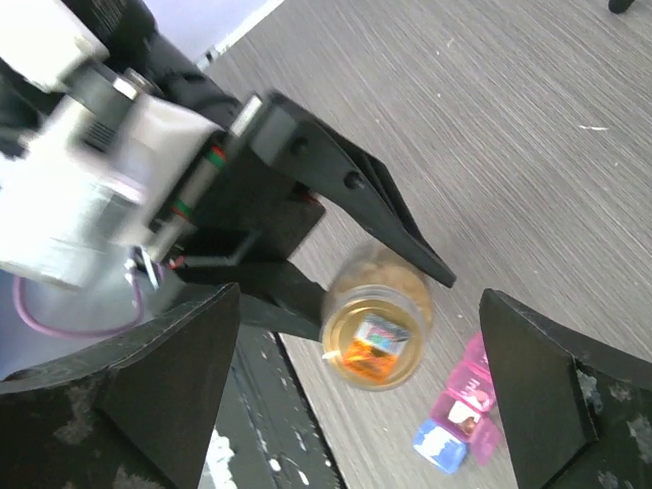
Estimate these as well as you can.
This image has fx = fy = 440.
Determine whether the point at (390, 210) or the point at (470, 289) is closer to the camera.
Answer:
the point at (390, 210)
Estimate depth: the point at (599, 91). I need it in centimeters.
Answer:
around 39.2 cm
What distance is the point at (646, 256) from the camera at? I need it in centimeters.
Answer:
around 33.9 cm
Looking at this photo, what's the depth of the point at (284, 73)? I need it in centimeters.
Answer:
around 58.4 cm
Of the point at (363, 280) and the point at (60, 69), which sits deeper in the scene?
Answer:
the point at (363, 280)
